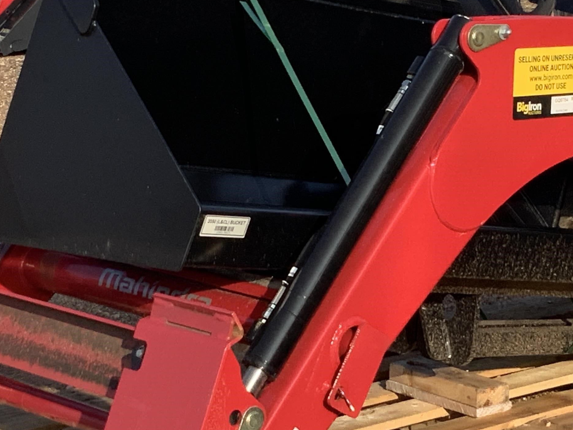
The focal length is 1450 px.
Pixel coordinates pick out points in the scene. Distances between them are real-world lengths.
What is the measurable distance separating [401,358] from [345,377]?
148 cm

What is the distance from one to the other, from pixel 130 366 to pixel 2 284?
0.98 meters

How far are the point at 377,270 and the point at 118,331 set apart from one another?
1.82ft

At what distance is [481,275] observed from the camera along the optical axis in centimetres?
351

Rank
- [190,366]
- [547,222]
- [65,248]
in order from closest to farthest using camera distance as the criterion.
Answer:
1. [190,366]
2. [65,248]
3. [547,222]

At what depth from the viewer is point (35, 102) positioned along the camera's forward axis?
3306mm

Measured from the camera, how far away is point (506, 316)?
15.2 ft

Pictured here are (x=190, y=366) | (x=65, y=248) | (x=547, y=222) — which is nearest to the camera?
(x=190, y=366)

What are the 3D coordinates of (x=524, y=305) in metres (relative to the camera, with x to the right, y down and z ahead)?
(0.78, 0.29, 4.72)

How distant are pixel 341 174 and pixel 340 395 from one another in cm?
64

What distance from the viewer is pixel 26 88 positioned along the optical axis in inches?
131

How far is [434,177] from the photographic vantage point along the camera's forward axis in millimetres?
2996

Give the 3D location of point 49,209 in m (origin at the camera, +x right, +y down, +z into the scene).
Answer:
(-0.54, -0.01, 3.32)

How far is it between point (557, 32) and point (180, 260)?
957 millimetres

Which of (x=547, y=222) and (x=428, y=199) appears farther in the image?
(x=547, y=222)

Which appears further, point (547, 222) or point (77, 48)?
point (547, 222)

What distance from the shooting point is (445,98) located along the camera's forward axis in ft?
9.96

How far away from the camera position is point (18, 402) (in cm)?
339

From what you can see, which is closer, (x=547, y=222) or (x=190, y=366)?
(x=190, y=366)

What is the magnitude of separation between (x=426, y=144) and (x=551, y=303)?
1843 mm

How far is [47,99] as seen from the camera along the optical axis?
3279mm

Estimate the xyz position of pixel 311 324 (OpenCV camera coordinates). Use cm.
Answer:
(5, 22, 293)

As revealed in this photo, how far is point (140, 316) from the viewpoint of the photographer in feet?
12.6
